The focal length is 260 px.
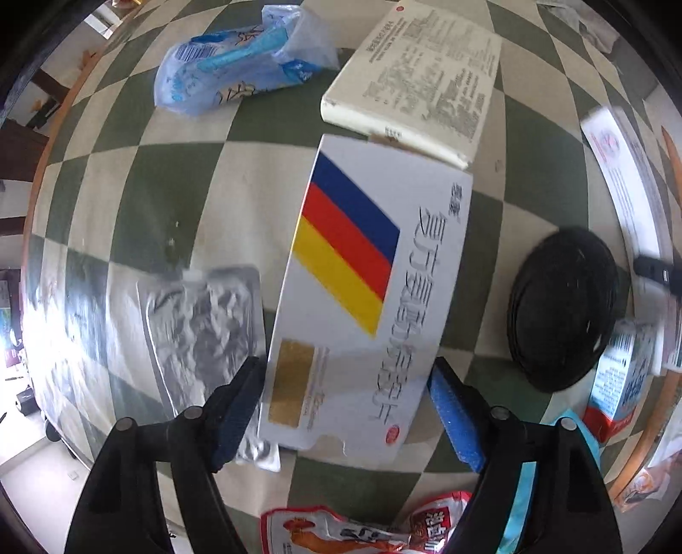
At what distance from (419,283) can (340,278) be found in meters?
0.033

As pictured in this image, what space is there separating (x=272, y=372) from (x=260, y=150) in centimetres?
11.7

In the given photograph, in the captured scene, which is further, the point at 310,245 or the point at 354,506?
the point at 354,506

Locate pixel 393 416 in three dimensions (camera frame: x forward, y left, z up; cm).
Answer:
(11.0, -2.3, -6.0)

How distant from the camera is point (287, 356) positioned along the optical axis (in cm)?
10.1

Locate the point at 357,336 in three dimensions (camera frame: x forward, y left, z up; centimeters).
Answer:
(10.3, -0.6, -1.9)

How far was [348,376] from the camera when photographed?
10.6cm

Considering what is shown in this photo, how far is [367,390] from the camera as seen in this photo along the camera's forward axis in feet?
0.354

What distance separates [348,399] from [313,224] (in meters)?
0.076

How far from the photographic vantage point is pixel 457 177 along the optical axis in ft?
0.343

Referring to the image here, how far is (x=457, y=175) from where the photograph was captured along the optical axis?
0.105 m

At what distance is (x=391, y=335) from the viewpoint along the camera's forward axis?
0.346 ft

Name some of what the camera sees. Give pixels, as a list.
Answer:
- red snack wrapper (362, 533)
- blue plastic bag (238, 64)
- small milk carton (618, 379)
- green-and-cream checkered table (140, 192)
- foil blister sheet (204, 324)
- flat white medicine box (362, 290)

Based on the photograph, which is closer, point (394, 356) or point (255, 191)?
point (394, 356)

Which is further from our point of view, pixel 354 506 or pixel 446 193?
pixel 354 506

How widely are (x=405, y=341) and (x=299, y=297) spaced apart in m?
0.048

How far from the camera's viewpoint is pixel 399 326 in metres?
0.106

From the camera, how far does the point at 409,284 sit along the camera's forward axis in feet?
0.342
